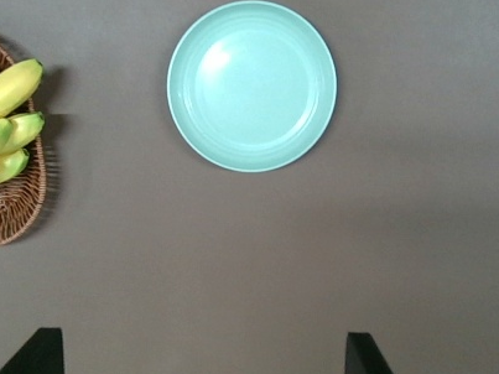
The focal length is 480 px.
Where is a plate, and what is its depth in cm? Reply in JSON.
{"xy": [251, 73], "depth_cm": 58.1}
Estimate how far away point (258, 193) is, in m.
0.615
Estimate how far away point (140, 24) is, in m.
0.577
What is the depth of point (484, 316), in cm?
63.9
